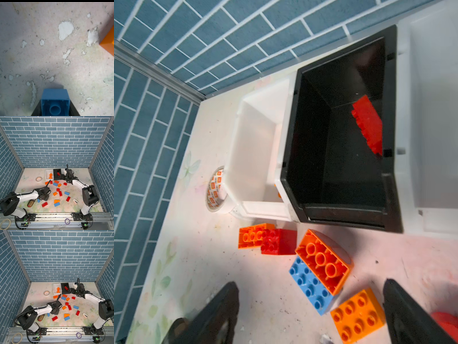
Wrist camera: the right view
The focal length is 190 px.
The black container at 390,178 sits 156 millimetres from the camera.
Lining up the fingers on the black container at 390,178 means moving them 67 millimetres right and 18 millimetres up.
